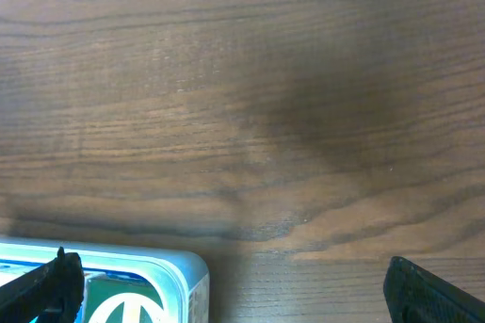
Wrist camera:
Looking at the image, is the container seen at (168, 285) situated on the gripper's left or right? left
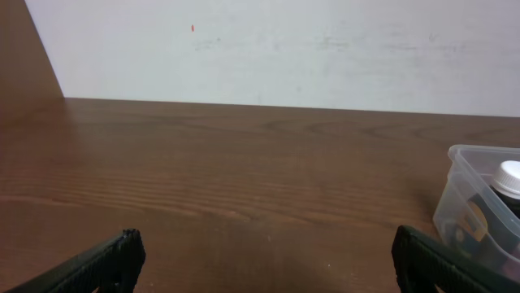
Looking at the image, is the container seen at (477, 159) situated on the gripper's left or right? right
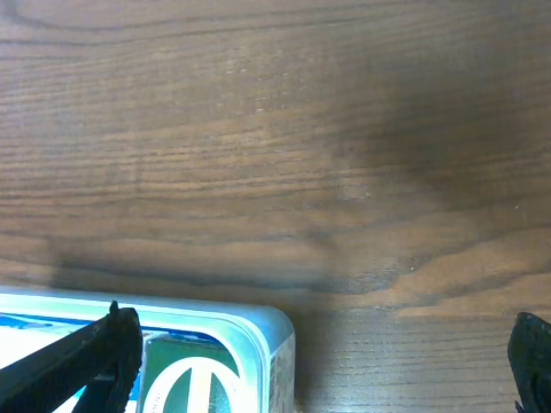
Looking at the image, is the container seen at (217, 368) situated on the gripper's left or right? left
